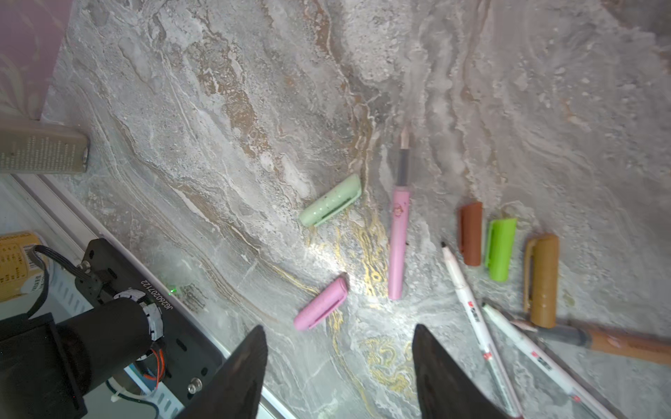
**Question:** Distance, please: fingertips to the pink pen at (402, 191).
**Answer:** 4.3 inches

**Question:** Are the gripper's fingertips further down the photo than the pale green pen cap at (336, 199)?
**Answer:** yes

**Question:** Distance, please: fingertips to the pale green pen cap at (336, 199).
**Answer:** 4.2 inches

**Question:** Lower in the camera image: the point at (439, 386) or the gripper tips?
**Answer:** the point at (439, 386)

